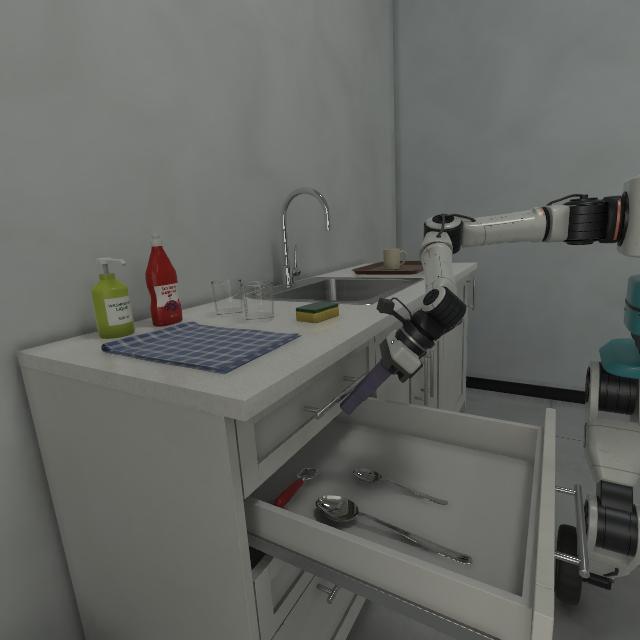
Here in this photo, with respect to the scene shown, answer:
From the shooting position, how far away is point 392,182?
2.630 meters

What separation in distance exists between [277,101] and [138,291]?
0.952 metres

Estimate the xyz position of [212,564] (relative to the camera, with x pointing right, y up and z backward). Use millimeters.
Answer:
(-173, -393, -637)

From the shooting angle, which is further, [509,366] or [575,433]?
[509,366]

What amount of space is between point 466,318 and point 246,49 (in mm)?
1551

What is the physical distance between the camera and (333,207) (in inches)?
77.17

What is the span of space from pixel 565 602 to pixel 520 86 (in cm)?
240.7

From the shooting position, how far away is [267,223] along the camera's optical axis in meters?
1.521

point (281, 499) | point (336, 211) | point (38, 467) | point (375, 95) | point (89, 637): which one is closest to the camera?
point (281, 499)

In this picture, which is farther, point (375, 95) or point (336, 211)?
point (375, 95)

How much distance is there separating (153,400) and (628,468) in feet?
3.468

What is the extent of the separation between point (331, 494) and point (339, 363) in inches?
10.08

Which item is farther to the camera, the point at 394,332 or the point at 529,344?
the point at 529,344

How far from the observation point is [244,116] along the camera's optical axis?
1.375 metres

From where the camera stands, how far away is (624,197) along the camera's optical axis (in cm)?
85.1

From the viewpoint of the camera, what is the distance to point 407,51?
2.459 meters

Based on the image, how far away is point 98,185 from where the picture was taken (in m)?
0.954

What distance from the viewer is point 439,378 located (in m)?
1.632

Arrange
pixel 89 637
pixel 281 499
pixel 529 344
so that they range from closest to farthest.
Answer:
pixel 281 499 < pixel 89 637 < pixel 529 344

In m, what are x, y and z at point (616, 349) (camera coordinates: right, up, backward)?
(0.769, -0.077, -1.027)

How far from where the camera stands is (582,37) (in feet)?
6.671

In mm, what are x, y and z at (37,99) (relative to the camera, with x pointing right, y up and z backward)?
(-595, 464, -833)

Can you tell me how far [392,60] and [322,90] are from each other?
1.016 metres
